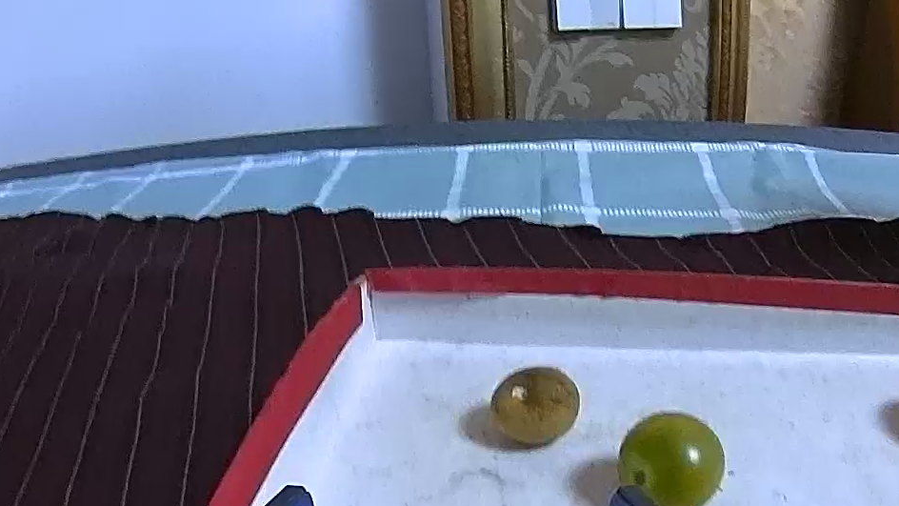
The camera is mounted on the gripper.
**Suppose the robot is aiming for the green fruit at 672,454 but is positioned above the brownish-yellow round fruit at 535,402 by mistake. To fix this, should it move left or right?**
right

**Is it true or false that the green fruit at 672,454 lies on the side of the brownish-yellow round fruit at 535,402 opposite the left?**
true

